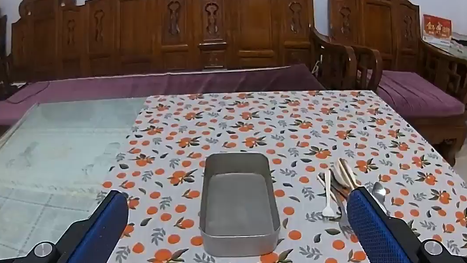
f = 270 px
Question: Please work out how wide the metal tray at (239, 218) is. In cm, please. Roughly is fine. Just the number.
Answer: 14

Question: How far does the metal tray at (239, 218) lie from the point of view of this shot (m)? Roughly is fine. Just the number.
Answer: 0.45

